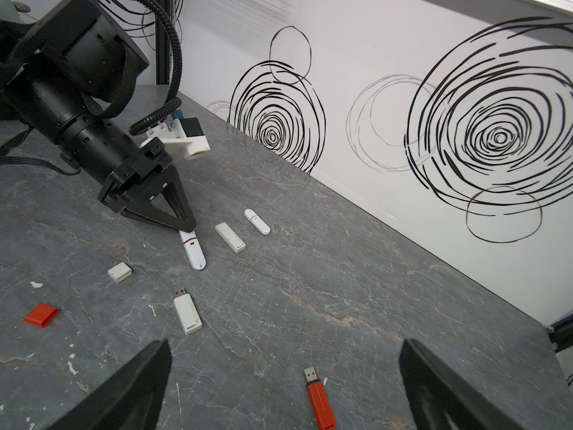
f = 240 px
- what is distance of the red plastic USB drive at 315,387 to the camera
I need it in cm.
= 25.4
- Give me the in-plane correction for aiming the gripper at the red plastic USB drive at 315,387. I need it in cm.
= 3.0 to the right, 17.8 down
- The distance from the gripper fingertips to the white rectangular plastic USB drive at 229,236 is what in cm?
= 29.1
